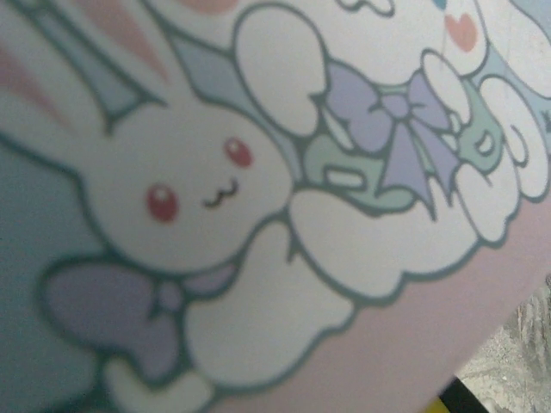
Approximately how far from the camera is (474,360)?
0.538 ft

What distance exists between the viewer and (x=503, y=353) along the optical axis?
18.1 centimetres

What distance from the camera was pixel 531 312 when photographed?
0.679 ft
